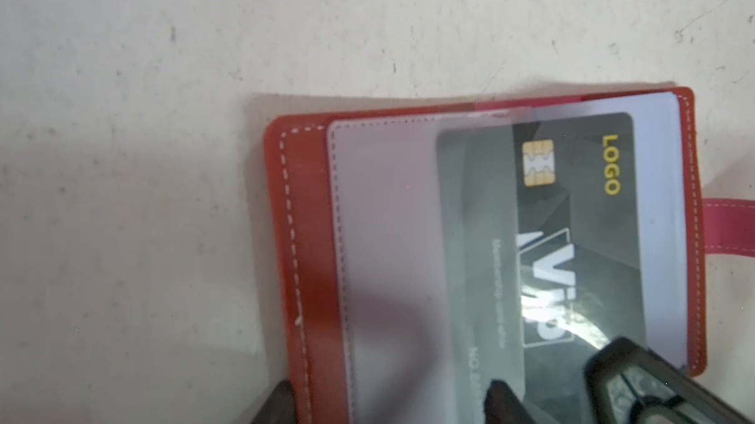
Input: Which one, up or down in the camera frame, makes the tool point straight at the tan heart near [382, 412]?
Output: no tan heart in this image
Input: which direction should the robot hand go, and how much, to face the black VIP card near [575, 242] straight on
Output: right 0.055 m, up 0.015 m
